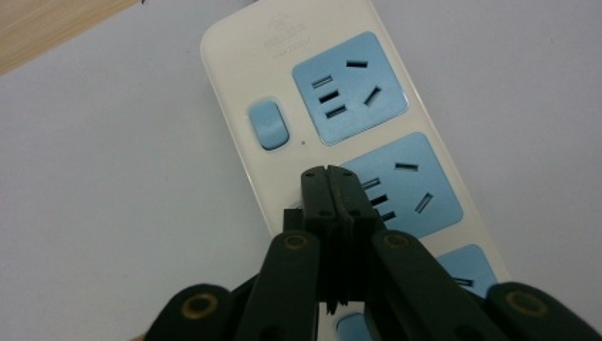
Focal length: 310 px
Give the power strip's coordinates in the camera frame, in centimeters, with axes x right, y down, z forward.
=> (0.8, -2.5, 11.4)
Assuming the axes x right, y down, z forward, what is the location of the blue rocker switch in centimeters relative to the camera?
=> (-1.1, -1.5, 11.6)
